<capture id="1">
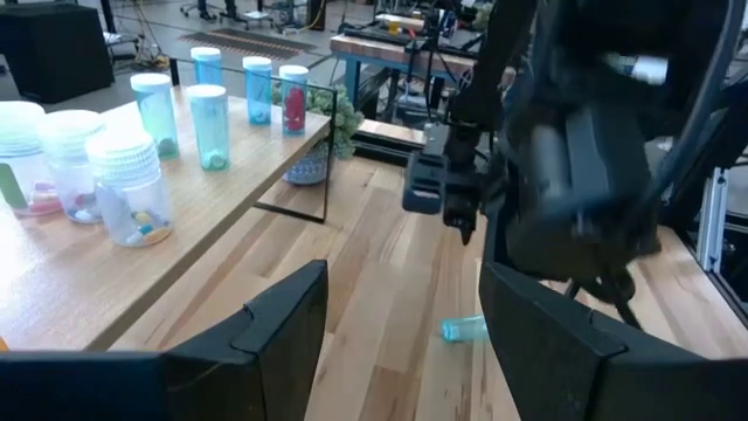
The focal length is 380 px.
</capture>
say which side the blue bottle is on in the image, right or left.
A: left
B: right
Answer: A: left
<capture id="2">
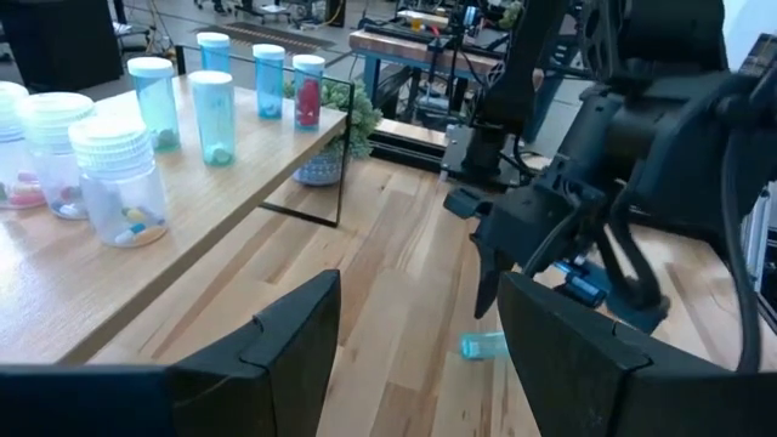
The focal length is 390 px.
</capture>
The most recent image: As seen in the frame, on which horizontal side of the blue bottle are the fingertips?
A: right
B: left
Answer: A: right
